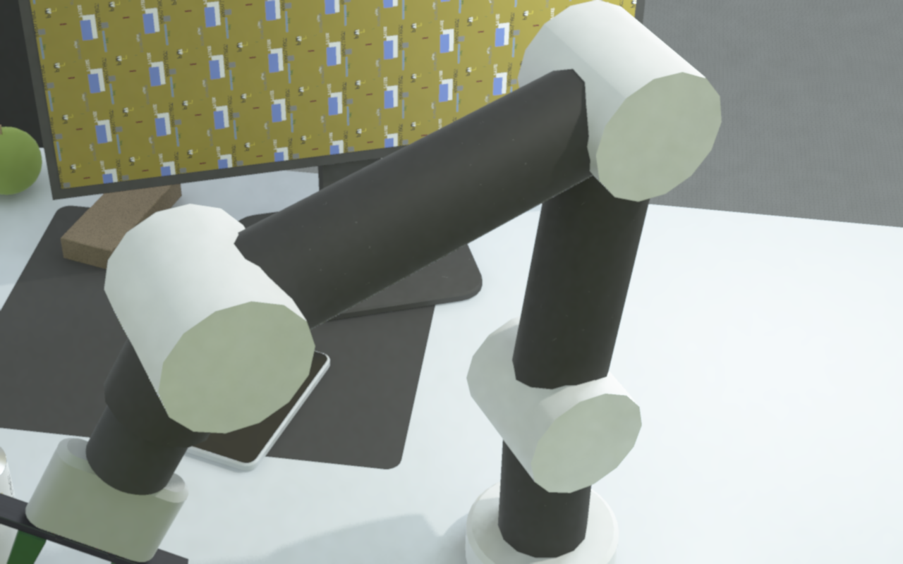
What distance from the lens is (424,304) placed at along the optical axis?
1444mm

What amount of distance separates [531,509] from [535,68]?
0.343 meters

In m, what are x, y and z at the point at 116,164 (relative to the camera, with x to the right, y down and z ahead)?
(-0.293, -0.103, 1.361)

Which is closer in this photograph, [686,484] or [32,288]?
[686,484]

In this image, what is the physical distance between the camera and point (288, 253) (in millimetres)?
857

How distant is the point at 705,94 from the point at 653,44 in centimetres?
4.4

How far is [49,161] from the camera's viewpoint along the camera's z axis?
134.3 centimetres

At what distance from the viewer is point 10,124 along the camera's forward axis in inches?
113.79

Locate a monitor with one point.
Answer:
[269,93]

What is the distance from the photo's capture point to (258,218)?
153.5 centimetres

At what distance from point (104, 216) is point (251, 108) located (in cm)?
23.5

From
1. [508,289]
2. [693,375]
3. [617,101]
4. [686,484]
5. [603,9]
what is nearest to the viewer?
[617,101]

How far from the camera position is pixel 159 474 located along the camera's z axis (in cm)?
90.5

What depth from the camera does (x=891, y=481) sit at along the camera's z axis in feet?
4.208

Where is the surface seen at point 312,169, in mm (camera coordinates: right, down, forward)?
(-258, -209, 2889)

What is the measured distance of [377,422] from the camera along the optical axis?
4.347 feet

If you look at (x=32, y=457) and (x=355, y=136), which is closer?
(x=32, y=457)
